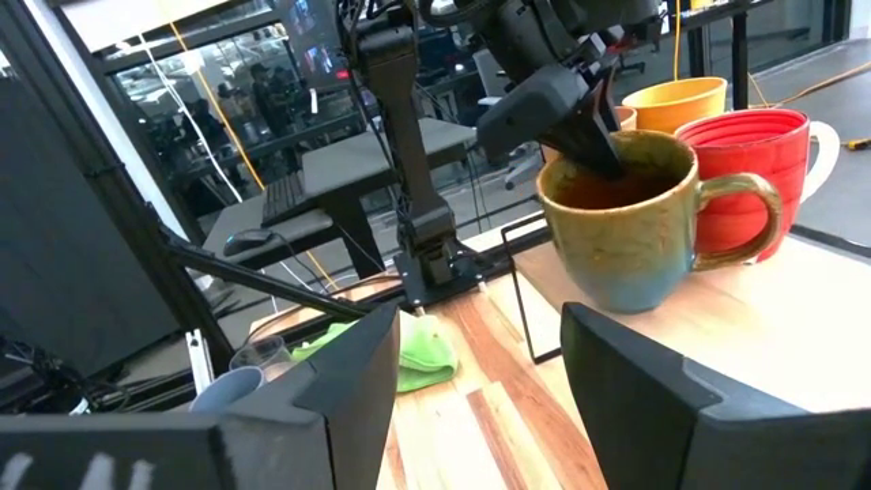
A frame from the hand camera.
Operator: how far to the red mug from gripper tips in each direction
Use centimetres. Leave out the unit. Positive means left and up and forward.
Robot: -21.9, 0.9, 21.5
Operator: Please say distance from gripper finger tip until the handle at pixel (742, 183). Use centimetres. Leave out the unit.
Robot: 24.4
